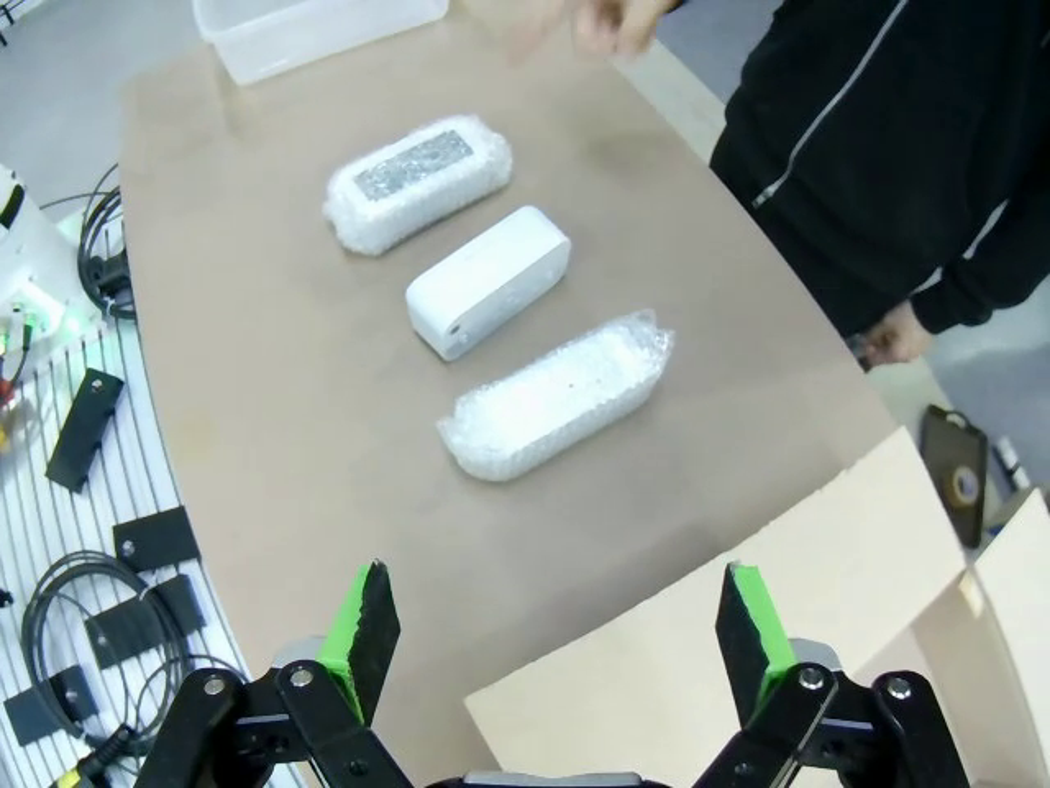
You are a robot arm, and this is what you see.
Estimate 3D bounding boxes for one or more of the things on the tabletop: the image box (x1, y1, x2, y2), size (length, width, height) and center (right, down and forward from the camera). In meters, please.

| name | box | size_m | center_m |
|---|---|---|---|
| bubble-wrapped white package | [438, 310, 674, 481] | [0.173, 0.059, 0.079] | [0.026, 0.013, 0.437] |
| white rectangular box | [405, 207, 571, 361] | [0.134, 0.054, 0.071] | [-0.030, -0.081, 0.476] |
| bubble-wrapped white package | [323, 115, 512, 256] | [0.174, 0.083, 0.052] | [-0.099, -0.192, 0.527] |

